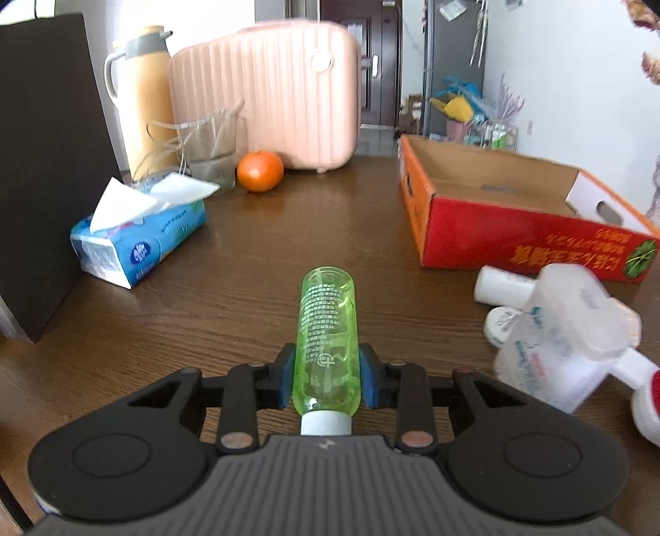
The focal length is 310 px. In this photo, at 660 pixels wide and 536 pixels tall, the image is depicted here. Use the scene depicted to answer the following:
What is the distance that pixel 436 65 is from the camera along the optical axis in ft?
7.375

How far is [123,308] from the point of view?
233 mm

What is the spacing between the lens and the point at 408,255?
289 millimetres

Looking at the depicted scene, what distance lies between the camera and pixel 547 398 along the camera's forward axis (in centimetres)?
11.9

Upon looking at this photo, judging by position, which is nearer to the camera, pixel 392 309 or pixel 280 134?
pixel 392 309

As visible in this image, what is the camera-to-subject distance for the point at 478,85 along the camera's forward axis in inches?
88.33

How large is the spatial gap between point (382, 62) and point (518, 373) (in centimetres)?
476.3

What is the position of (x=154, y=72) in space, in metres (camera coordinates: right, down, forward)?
(-0.308, -0.359, 0.394)

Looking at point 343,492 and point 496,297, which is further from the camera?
point 496,297

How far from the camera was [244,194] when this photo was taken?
412 millimetres

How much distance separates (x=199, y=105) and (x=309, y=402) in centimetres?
47.1

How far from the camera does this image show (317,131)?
0.419 metres

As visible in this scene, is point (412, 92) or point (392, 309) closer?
point (392, 309)

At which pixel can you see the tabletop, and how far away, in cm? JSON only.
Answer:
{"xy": [289, 248], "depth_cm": 30.1}

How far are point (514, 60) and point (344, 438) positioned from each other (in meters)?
2.462

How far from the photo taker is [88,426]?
50mm

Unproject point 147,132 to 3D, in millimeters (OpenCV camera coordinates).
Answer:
(-329, -259, 447)

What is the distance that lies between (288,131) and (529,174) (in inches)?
15.26
